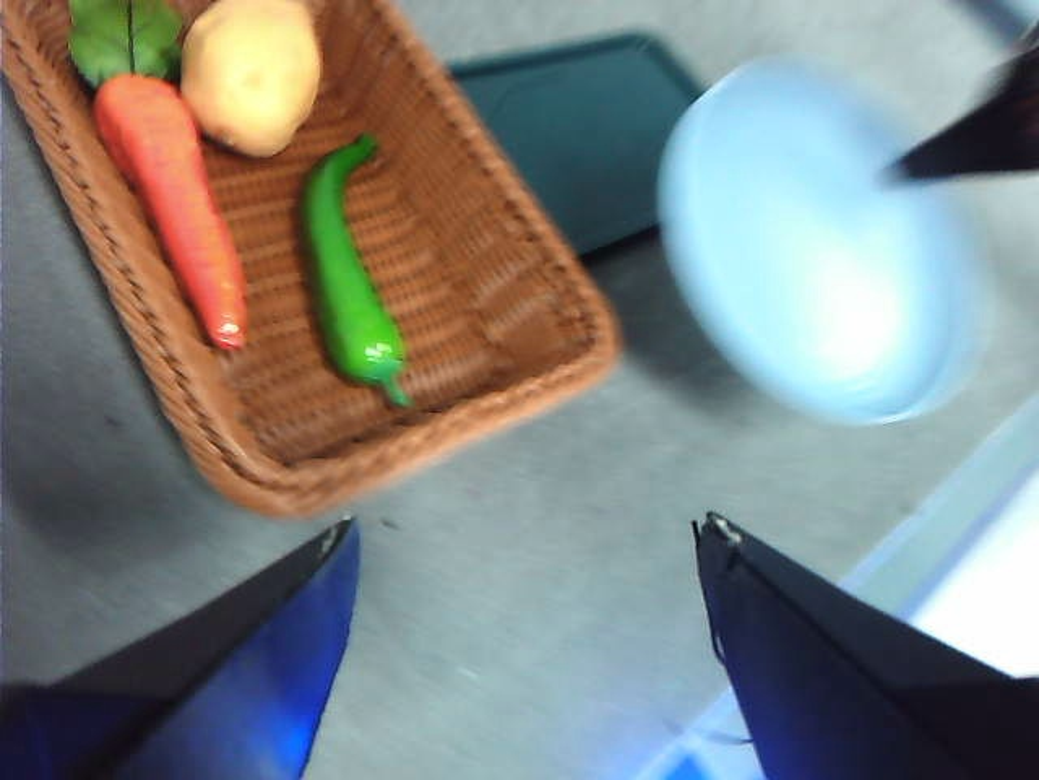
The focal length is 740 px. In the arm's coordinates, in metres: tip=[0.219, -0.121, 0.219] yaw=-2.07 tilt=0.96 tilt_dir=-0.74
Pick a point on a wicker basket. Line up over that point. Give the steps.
Wicker basket: at (536, 277)
Going straight down, the gripper lands at: (368, 736)
Gap right in the picture ~ 0.052 m
Gap up in the picture ~ 0.203 m
Picture right, in the arm's axes = (cos(yaw), sin(yaw)) = (cos(-2.07), sin(-2.07)) = (-0.479, -0.878)
Picture up, in the arm's axes = (-sin(yaw), cos(yaw)) = (0.878, -0.479)
Move = gap right * picture right + gap up * picture up = 0.052 * (-0.479, -0.878) + 0.203 * (0.878, -0.479) = (0.153, -0.143) m
Goal = tip + move = (0.219, -0.121) + (0.153, -0.143) = (0.372, -0.264) m
Length of the move = sqrt(0.153**2 + (-0.143)**2) = 0.209 m
Lined up before moving (within 0.02 m)? 0.209 >= 0.02, so no
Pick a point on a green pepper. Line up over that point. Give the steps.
Green pepper: at (348, 273)
Going straight down, the gripper lands at: (368, 736)
Gap right in the picture ~ -0.037 m
Gap up in the picture ~ 0.186 m
Picture right, in the arm's axes = (cos(yaw), sin(yaw)) = (cos(-2.07), sin(-2.07)) = (-0.479, -0.878)
Picture up, in the arm's axes = (-sin(yaw), cos(yaw)) = (0.878, -0.479)
Move = gap right * picture right + gap up * picture up = -0.037 * (-0.479, -0.878) + 0.186 * (0.878, -0.479) = (0.181, -0.057) m
Goal = tip + move = (0.219, -0.121) + (0.181, -0.057) = (0.400, -0.178) m
Length of the move = sqrt(0.181**2 + (-0.057)**2) = 0.190 m
Lined up before moving (within 0.02 m)? 0.190 >= 0.02, so no
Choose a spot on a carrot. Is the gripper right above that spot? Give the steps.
Carrot: at (169, 163)
Going straight down, the gripper lands at: (368, 736)
Gap right in the picture ~ -0.120 m
Gap up in the picture ~ 0.222 m
Picture right, in the arm's axes = (cos(yaw), sin(yaw)) = (cos(-2.07), sin(-2.07)) = (-0.479, -0.878)
Picture up, in the arm's axes = (-sin(yaw), cos(yaw)) = (0.878, -0.479)
Move = gap right * picture right + gap up * picture up = -0.120 * (-0.479, -0.878) + 0.222 * (0.878, -0.479) = (0.252, -0.001) m
Goal = tip + move = (0.219, -0.121) + (0.252, -0.001) = (0.471, -0.122) m
Length of the move = sqrt(0.252**2 + (-0.001)**2) = 0.252 m
Lined up (within 0.02 m)? 0.252 >= 0.02, so no
